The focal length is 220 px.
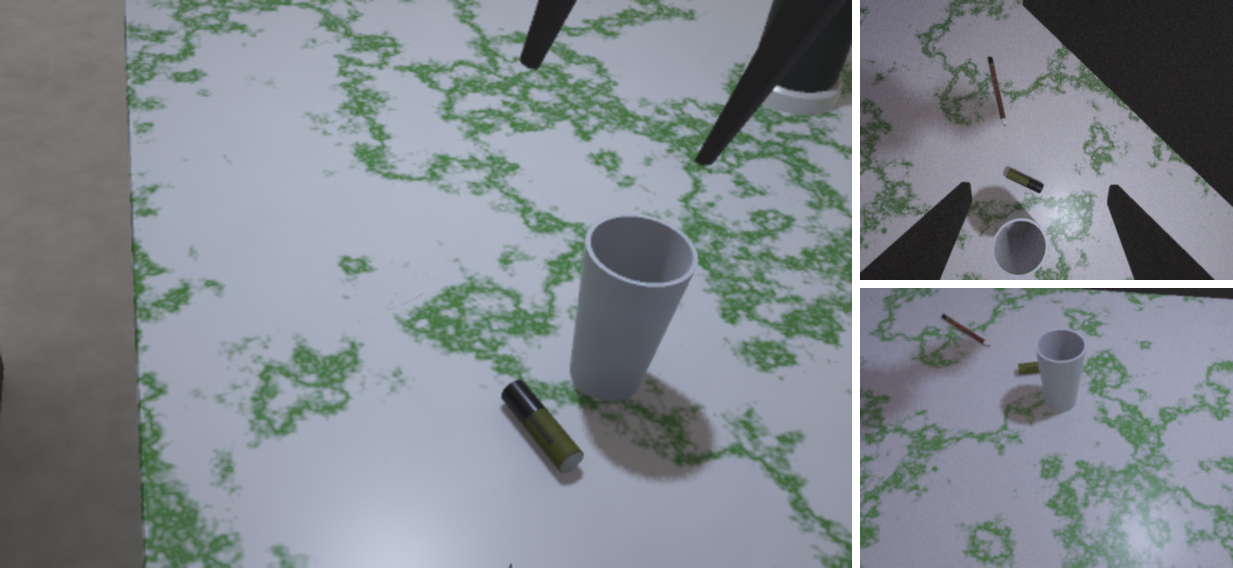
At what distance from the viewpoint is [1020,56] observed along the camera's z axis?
410 mm

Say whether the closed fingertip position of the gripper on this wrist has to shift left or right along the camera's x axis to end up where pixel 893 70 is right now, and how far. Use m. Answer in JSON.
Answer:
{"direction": "left", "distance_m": 0.262}

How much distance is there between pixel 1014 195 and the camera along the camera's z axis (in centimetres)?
37.5

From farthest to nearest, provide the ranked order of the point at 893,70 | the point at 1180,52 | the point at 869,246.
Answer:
the point at 1180,52
the point at 893,70
the point at 869,246

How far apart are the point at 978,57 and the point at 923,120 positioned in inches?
5.83

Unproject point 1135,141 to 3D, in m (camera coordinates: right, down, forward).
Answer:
(0.172, 0.002, 0.420)

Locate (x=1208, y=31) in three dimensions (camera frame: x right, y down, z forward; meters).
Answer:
(0.359, -0.241, 0.479)

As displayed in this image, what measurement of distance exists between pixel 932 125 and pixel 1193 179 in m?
0.501

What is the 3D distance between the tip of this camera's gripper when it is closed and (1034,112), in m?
0.268

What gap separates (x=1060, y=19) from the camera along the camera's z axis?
804mm

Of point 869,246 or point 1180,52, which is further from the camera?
point 1180,52

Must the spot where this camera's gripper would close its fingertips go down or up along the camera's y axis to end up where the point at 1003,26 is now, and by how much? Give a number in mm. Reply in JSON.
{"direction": "up", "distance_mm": 252}

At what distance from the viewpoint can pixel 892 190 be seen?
35.0 cm

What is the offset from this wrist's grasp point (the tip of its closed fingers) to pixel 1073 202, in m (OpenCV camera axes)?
(0.053, 0.076, 0.241)

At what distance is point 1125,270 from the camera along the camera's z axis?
0.385 m

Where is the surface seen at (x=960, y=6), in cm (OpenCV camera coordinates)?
(-16.1, -25.0, 40.7)

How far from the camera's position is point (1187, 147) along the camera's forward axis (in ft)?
2.730

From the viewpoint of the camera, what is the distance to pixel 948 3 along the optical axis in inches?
15.91

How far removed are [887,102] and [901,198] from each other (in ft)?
0.535

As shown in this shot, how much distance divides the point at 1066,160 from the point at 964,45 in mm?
284

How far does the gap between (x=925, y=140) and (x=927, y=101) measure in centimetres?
6.8

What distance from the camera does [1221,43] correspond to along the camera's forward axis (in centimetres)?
48.0

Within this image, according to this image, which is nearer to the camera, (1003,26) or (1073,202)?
(1073,202)

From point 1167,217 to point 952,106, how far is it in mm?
446

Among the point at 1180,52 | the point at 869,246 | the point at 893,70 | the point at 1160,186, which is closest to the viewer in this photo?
the point at 869,246

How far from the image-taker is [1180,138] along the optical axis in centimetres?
82.4

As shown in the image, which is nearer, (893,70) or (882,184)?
(882,184)
